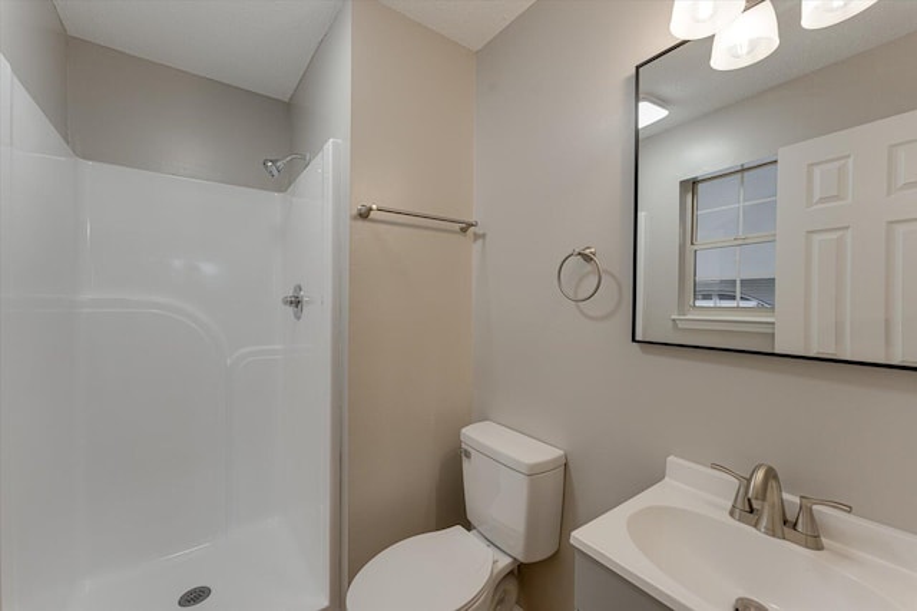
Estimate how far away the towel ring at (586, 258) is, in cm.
123.5
